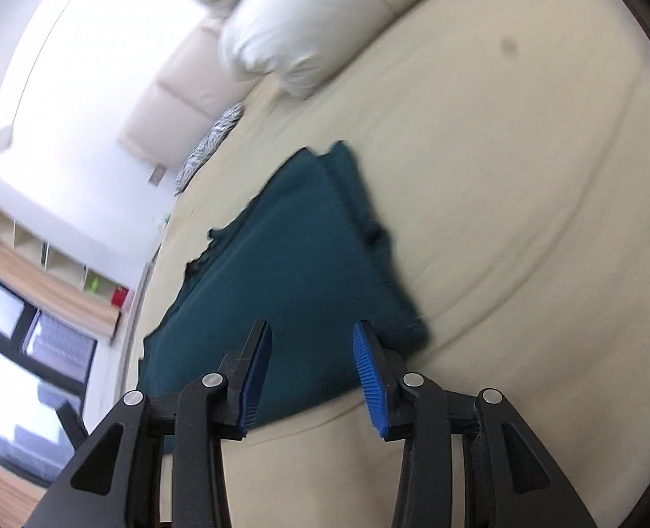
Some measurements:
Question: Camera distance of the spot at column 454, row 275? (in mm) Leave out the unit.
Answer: 104

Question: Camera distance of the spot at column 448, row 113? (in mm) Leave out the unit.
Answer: 148

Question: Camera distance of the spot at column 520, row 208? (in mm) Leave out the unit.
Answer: 91

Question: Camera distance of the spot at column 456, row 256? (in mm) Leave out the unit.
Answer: 107

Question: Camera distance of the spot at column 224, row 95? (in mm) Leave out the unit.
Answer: 1201

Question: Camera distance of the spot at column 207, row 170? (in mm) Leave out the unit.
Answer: 906

